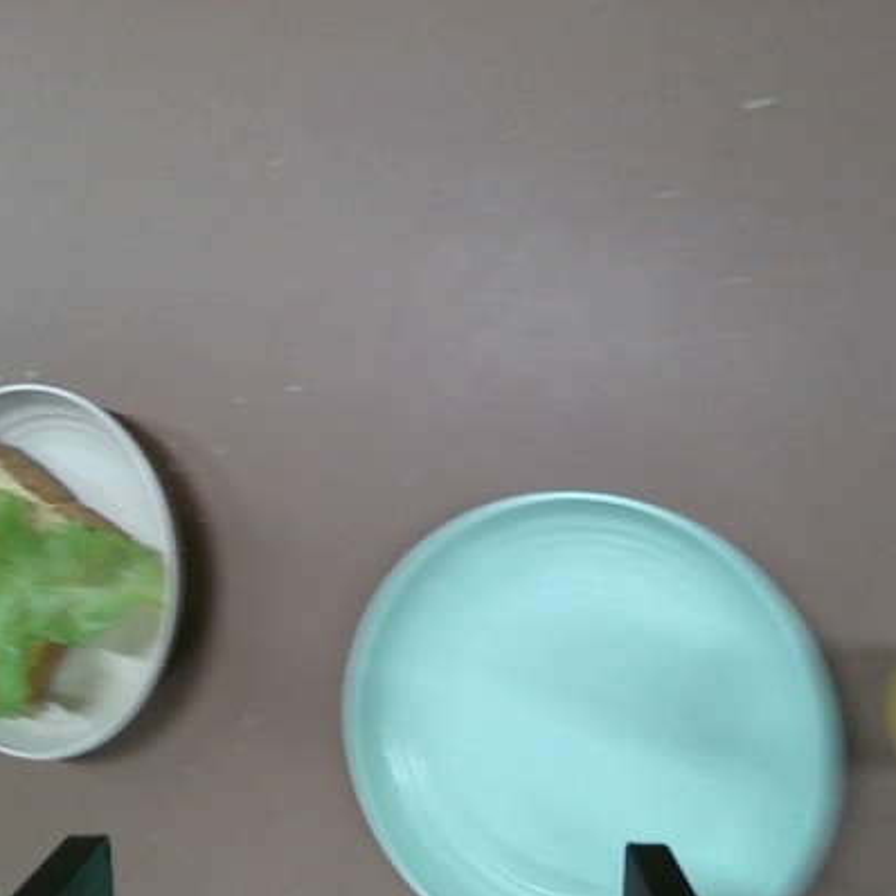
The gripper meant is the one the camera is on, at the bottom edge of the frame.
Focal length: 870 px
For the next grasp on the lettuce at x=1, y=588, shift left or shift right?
Left.
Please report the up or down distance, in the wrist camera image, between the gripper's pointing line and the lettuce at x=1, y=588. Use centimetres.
0.2 centimetres up.
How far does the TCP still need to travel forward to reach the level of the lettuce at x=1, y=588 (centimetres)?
~29.7 centimetres.
